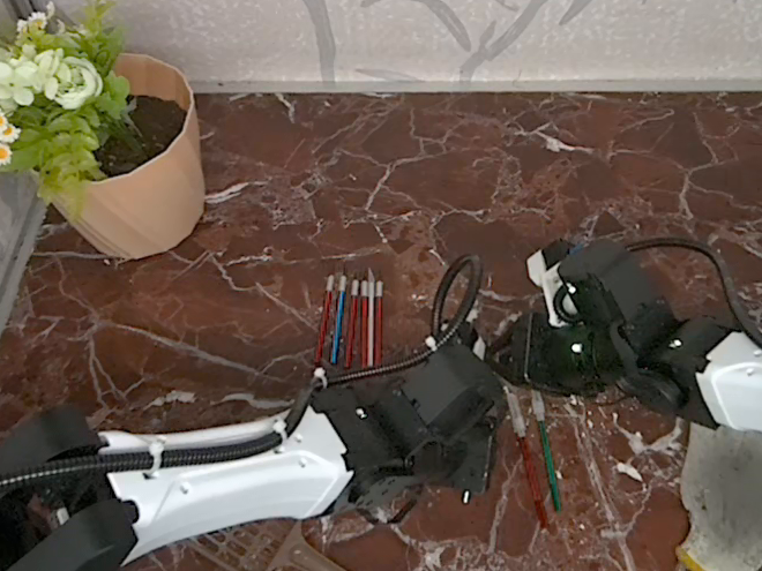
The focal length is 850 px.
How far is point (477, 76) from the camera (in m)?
1.26
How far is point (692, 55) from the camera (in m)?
1.24
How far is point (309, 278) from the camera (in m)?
1.03
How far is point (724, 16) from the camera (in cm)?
118.9
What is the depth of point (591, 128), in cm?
119.4
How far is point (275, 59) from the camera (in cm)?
124.0
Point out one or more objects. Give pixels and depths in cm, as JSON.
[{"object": "terracotta flower pot", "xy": [150, 194], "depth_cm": 91.5}, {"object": "artificial white flower plant", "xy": [42, 87], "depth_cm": 80.3}]
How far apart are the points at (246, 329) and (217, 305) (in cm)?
5.0
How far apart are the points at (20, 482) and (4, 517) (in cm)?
6.6
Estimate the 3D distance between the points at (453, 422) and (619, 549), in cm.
29.2
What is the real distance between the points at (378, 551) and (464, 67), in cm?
67.7
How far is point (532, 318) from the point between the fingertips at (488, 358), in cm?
11.1
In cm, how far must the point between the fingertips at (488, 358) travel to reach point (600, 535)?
20.3
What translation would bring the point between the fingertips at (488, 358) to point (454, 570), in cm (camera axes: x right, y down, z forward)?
-3.7, 19.4, -5.3
